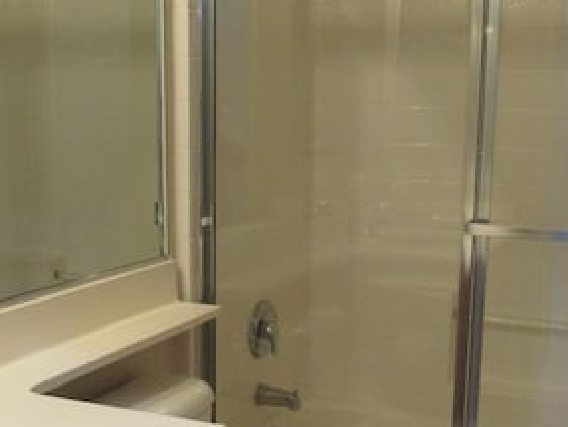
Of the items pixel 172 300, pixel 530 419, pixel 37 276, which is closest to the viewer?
pixel 37 276

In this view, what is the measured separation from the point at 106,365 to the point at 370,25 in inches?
59.6

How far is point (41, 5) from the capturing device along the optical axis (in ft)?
6.92

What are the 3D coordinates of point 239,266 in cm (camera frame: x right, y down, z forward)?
(-13, 16, 263)

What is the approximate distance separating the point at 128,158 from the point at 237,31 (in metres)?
0.54

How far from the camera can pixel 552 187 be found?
278cm

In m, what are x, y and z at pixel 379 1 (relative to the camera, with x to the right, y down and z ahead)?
(0.31, -0.68, 2.87)

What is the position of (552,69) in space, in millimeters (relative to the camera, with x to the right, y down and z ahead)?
(840, -445, 2745)

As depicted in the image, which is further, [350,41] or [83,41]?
[350,41]

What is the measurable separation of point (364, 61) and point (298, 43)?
0.79 ft

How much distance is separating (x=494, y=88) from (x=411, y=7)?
0.46 metres

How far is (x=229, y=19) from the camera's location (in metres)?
2.56

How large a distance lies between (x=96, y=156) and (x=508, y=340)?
1475mm

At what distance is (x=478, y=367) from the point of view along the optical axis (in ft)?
8.23

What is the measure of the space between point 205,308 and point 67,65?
2.31 ft

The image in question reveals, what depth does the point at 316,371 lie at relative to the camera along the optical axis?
2997 millimetres

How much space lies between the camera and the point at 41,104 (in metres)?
2.15

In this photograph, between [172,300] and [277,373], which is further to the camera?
[277,373]

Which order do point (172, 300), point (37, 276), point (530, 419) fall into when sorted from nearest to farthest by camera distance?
point (37, 276) < point (172, 300) < point (530, 419)

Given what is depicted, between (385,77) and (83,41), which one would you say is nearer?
(83,41)

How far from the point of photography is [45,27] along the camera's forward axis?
2138mm

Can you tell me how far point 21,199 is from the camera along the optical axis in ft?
6.76

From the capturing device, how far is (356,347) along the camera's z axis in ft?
9.95
